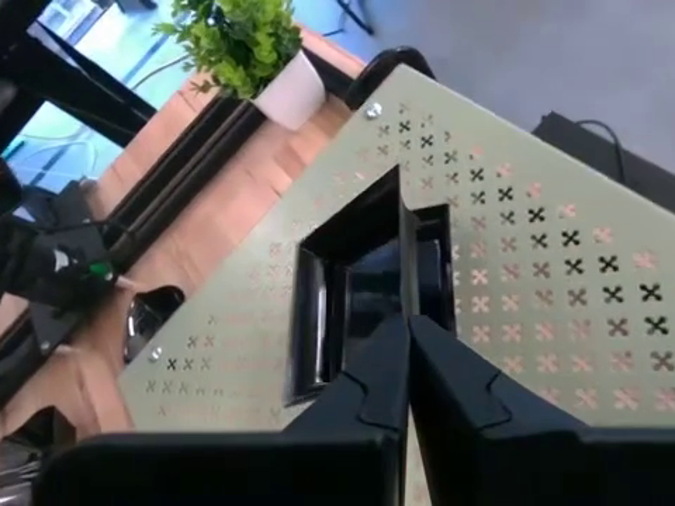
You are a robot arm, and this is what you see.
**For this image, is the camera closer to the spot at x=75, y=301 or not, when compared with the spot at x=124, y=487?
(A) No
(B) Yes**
A

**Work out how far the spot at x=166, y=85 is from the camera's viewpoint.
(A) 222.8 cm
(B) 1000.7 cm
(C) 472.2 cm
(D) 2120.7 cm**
A

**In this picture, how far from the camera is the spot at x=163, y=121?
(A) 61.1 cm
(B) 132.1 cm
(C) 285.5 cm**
A

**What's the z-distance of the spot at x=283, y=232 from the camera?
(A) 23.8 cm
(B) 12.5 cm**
A

